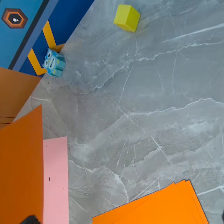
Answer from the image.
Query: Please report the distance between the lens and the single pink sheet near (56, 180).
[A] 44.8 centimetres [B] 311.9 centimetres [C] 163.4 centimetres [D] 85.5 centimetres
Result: [A]
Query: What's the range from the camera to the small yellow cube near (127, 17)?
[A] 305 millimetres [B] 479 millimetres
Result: [A]
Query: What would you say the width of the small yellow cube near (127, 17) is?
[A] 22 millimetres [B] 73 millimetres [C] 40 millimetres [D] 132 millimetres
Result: [C]
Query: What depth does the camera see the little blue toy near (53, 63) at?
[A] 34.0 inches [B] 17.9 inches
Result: [B]
